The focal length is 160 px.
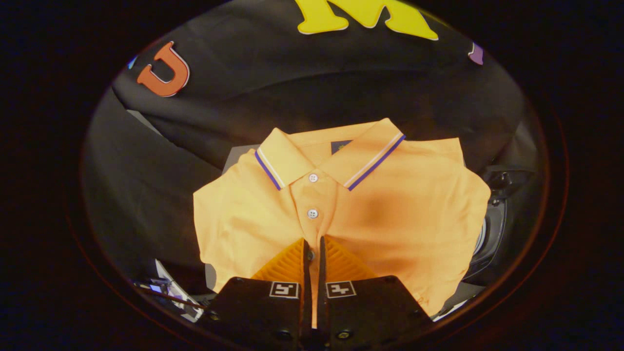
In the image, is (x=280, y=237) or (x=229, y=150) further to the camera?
(x=229, y=150)

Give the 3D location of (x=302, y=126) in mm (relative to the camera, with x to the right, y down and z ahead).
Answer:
(-62, -250, 635)

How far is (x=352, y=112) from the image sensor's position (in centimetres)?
54.3

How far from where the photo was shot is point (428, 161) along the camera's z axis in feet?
0.452

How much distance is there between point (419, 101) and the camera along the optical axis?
1.419ft

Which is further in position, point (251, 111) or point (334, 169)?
point (251, 111)

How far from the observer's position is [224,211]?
0.592 ft

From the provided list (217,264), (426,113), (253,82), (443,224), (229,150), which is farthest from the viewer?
(229,150)

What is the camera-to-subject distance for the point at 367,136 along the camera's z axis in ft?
0.530

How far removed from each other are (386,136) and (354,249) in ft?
0.446

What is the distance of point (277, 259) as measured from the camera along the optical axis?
0.323 feet

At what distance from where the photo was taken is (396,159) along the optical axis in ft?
0.485

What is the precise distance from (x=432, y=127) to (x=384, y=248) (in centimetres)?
77.2

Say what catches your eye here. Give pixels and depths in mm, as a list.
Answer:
- folded orange polo shirt (390, 219): 129 mm

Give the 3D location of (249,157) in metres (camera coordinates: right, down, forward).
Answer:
(-0.091, -0.031, 0.200)

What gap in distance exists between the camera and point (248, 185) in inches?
7.17

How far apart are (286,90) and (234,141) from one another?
0.447 metres

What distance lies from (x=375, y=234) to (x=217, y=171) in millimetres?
979
